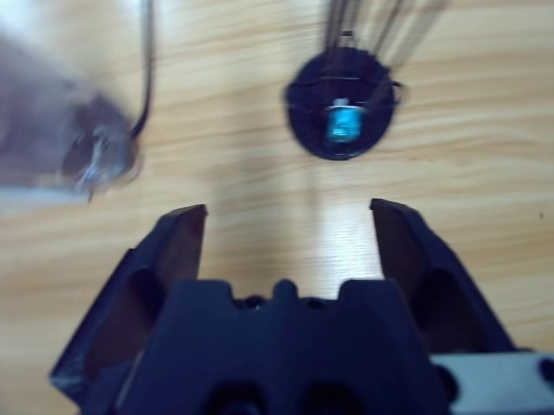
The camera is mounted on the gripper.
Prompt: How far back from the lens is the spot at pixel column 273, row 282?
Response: approx. 27.8 centimeters

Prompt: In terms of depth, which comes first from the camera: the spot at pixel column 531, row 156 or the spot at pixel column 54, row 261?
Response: the spot at pixel column 531, row 156

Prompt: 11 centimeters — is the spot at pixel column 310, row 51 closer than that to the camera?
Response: no

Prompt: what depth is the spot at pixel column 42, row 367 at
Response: approx. 30.2 centimeters

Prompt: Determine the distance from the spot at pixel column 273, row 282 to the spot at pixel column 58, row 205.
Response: approx. 25.6 centimeters

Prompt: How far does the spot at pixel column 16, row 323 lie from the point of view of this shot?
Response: approx. 30.3 centimeters

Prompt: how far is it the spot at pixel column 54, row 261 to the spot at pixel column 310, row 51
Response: approx. 37.4 centimeters

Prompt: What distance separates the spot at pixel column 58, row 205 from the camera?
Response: approx. 28.4 centimeters

